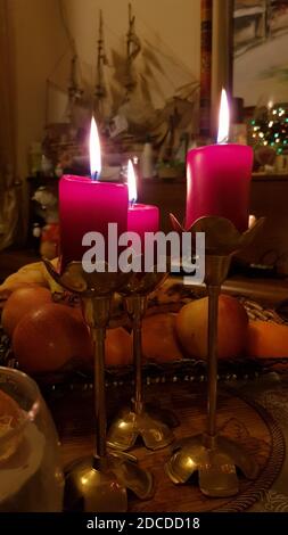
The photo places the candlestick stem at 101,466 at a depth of 435mm.
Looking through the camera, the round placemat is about 539mm away.
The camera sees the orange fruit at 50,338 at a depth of 527mm.
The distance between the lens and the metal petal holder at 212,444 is 468mm.
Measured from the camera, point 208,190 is 440mm away.
